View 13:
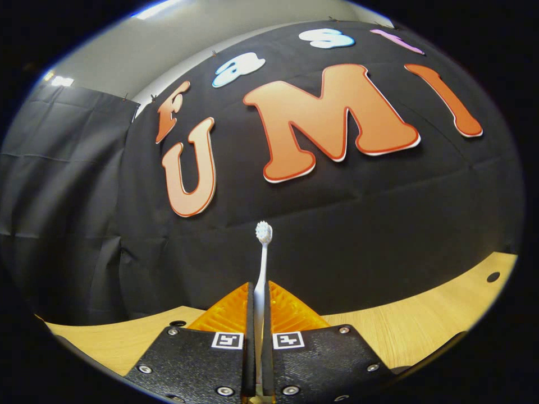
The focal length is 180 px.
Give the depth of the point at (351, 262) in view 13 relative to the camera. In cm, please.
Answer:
31.4 centimetres
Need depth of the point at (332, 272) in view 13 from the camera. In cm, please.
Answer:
32.8 centimetres
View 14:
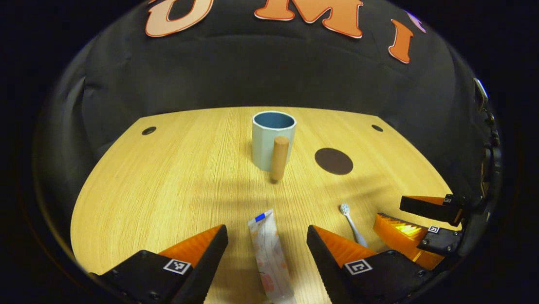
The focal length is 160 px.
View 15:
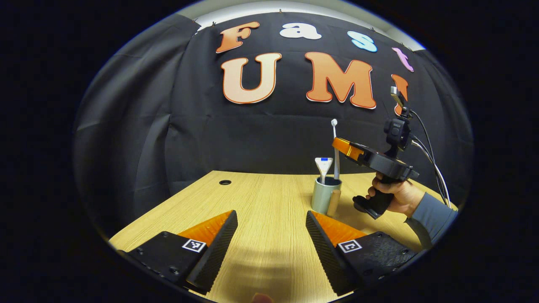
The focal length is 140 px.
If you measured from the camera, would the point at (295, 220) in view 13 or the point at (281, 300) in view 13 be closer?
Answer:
the point at (281, 300) in view 13
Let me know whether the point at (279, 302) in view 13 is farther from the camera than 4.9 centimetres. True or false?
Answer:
true
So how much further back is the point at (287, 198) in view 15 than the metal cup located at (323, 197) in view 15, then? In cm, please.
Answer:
11.1 centimetres
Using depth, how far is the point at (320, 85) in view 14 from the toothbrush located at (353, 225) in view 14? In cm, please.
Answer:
53.2 centimetres
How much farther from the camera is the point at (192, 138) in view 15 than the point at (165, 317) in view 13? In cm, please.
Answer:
21.6 centimetres
